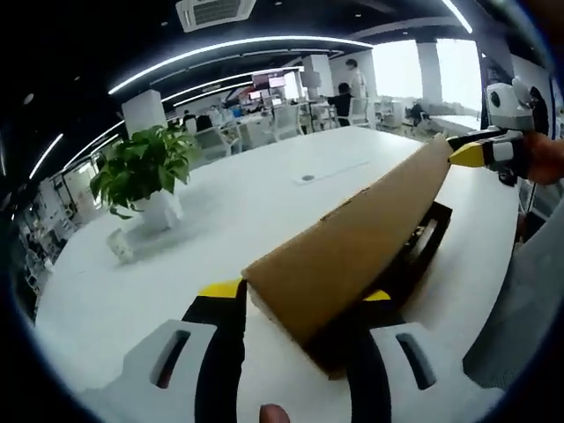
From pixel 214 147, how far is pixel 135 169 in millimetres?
2213

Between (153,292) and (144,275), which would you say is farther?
(144,275)

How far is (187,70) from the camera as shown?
3.497m

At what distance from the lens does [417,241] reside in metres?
0.218

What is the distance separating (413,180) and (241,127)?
10.527 ft

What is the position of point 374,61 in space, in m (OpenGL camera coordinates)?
(2.600, 4.387, -4.027)

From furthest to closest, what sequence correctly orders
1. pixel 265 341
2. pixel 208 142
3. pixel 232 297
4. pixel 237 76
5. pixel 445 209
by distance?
pixel 237 76 → pixel 208 142 → pixel 445 209 → pixel 265 341 → pixel 232 297

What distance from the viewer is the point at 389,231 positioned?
9.4 cm

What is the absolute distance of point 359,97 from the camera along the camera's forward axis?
285.8 centimetres

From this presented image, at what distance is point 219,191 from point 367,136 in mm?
829

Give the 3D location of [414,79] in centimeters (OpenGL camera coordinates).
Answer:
(335.3, 335.8, -333.6)

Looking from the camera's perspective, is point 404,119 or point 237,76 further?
point 237,76

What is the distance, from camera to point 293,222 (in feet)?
1.365

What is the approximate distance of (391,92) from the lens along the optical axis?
408.6 centimetres

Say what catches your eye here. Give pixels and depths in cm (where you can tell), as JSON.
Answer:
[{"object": "brown cardboard shoe box lid", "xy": [352, 247]}, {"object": "small white cup", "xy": [121, 245]}, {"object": "potted plant", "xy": [145, 176], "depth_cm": 36.9}, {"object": "white table", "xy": [255, 203], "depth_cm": 51.6}]

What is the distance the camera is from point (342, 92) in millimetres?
2970

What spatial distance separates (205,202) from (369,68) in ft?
20.471

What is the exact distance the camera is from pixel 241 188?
62.0 centimetres
